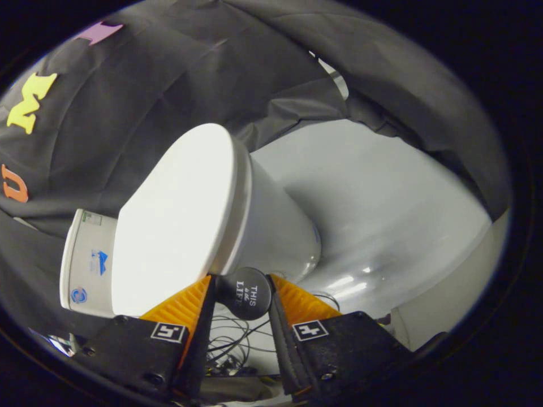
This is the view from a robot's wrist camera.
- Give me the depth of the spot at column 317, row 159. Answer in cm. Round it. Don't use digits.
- sixty-four centimetres
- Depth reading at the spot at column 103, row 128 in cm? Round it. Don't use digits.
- forty-eight centimetres
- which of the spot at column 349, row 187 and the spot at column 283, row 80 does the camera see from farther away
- the spot at column 283, row 80
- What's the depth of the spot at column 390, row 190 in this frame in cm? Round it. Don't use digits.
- forty-four centimetres
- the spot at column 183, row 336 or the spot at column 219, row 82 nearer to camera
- the spot at column 183, row 336
